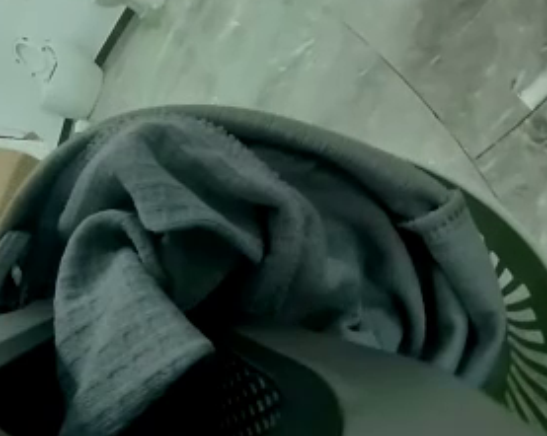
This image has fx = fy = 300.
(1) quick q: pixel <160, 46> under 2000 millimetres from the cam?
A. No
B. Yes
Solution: B
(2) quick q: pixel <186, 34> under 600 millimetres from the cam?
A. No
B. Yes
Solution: A
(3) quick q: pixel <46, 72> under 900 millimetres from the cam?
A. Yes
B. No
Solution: B
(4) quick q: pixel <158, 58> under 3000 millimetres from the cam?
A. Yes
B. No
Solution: A
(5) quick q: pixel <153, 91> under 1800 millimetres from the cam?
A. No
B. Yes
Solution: B
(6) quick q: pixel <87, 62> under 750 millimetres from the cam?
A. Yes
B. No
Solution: B
